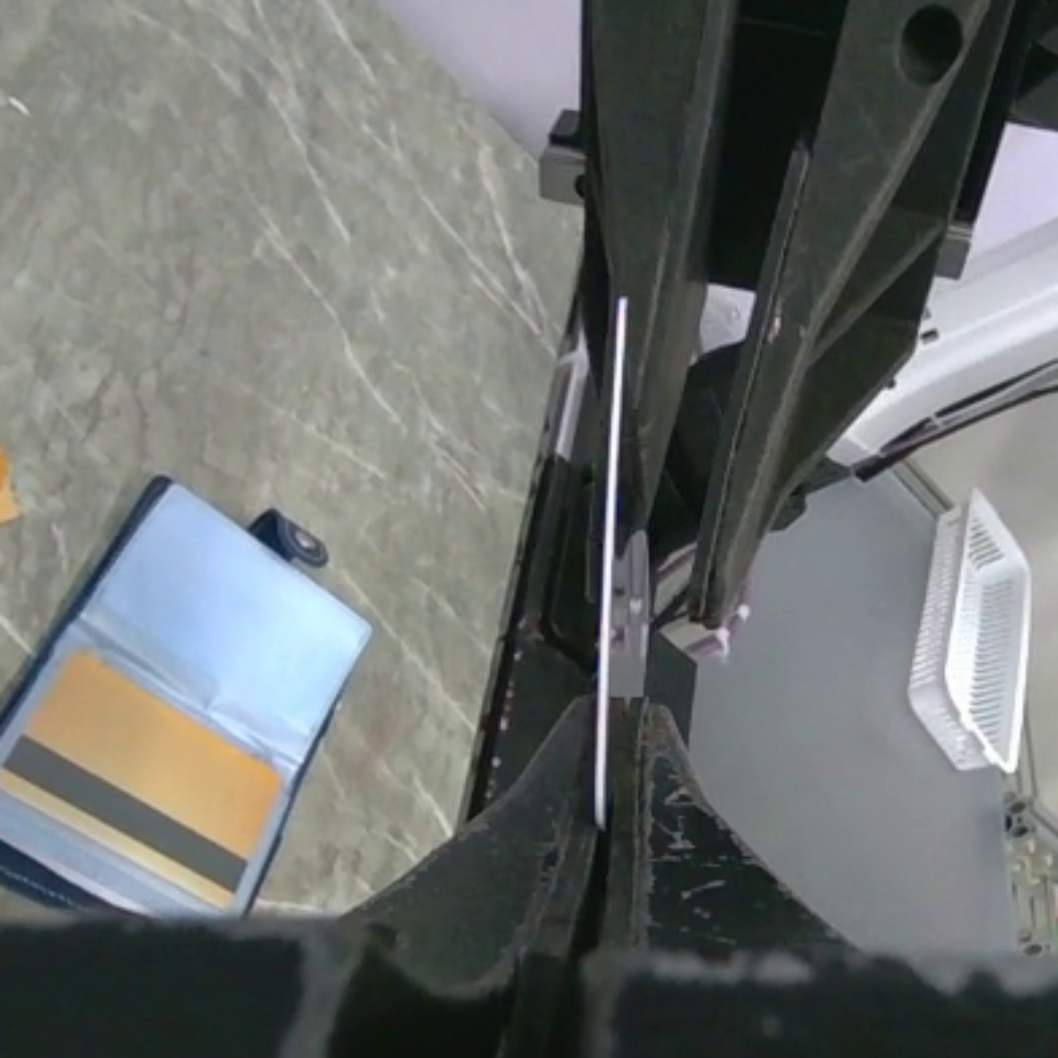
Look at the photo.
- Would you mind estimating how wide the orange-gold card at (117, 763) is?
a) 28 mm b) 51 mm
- b
